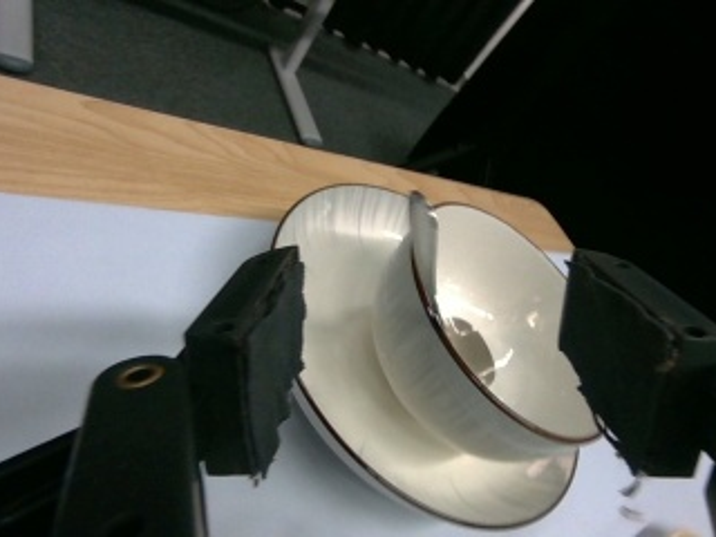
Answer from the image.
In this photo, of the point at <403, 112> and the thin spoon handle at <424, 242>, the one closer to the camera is the thin spoon handle at <424, 242>.
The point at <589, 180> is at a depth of 1187 mm.
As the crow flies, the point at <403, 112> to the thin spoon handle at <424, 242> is 2034 mm.
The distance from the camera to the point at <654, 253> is 1068 mm.
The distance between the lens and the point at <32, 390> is 154 mm.
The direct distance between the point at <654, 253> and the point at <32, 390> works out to 1203 mm.
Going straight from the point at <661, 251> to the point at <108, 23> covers 1541 mm.
